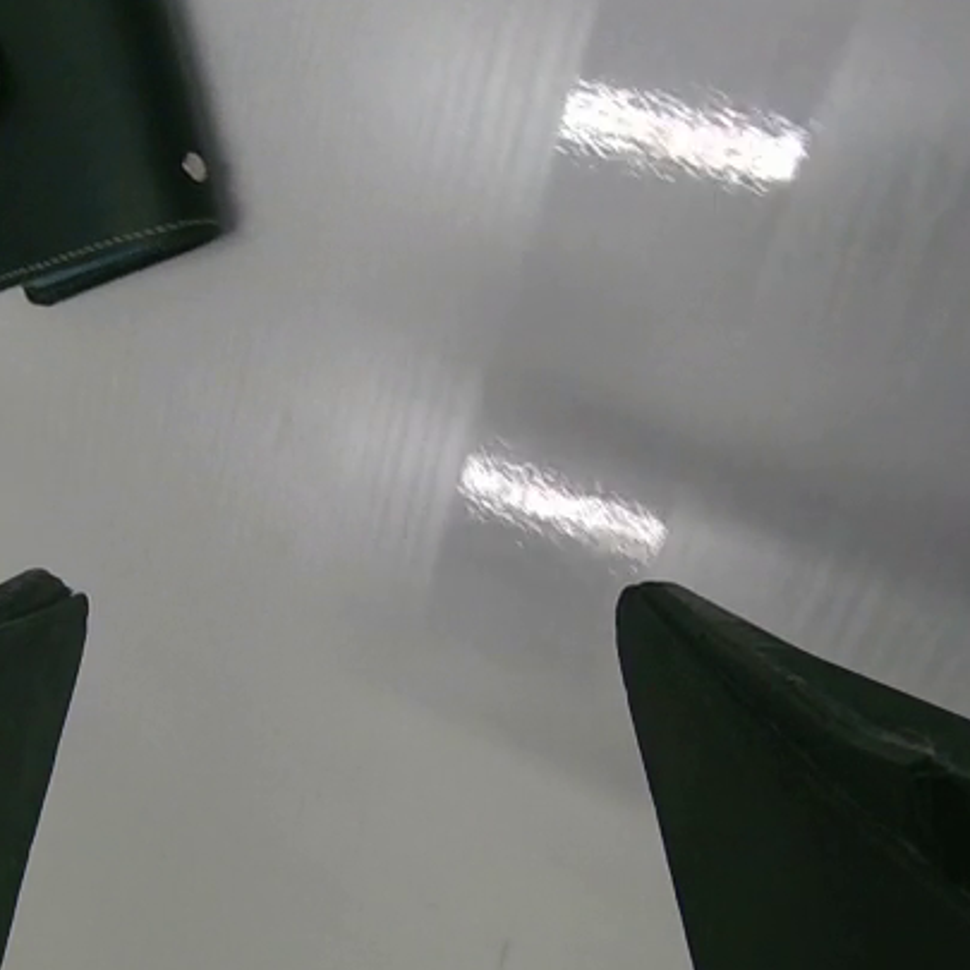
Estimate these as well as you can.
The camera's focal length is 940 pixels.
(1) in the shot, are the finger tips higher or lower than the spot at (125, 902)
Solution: Higher.
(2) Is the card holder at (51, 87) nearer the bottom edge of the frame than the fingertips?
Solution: No.
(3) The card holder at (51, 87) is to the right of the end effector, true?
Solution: no
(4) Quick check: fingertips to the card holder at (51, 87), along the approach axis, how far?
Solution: 126 millimeters forward.
